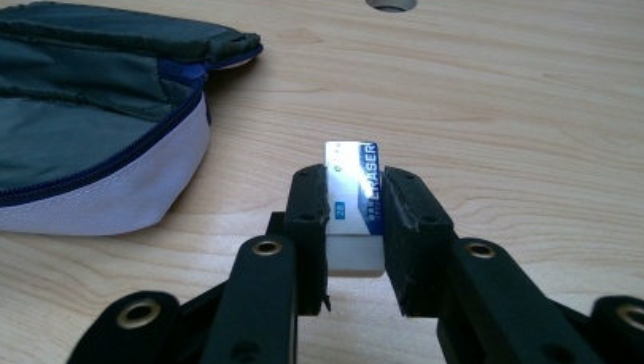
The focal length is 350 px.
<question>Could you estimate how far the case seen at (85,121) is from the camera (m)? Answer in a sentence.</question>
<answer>From the lens, the case seen at (85,121) is about 0.215 metres away.</answer>
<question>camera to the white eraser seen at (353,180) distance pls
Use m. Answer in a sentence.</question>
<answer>The white eraser seen at (353,180) has a depth from the camera of 0.106 metres.</answer>
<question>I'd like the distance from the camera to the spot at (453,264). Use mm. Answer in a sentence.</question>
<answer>In this image, the depth of the spot at (453,264) is roughly 70 millimetres.</answer>
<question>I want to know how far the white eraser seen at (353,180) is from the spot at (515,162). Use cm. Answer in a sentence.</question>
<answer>The actual distance between the white eraser seen at (353,180) and the spot at (515,162) is close to 14.2 centimetres.</answer>
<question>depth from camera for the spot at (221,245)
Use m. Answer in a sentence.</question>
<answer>The camera is separated from the spot at (221,245) by 0.169 metres.</answer>
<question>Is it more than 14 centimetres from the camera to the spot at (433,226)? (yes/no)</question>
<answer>no</answer>
